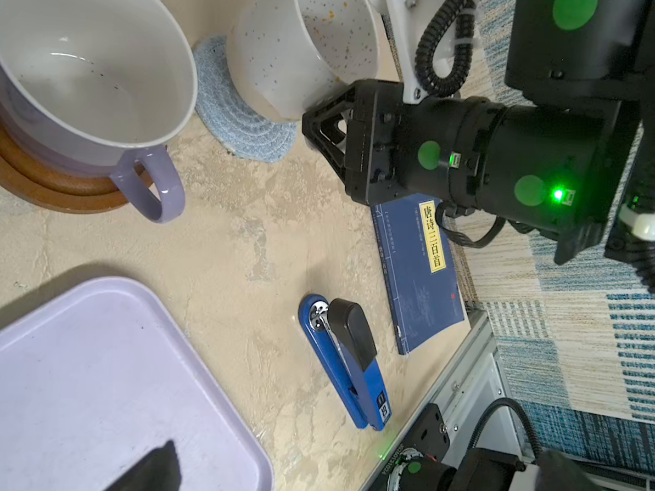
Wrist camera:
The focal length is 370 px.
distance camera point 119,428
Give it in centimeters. I'd estimate 25.2 centimeters.
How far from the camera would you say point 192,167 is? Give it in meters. 0.308 meters.
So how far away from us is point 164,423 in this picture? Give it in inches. Roughly 10.6 inches from the viewpoint.
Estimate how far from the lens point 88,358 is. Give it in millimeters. Its depth is about 247 millimeters.
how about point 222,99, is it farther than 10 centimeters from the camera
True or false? true
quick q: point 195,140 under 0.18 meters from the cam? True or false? false
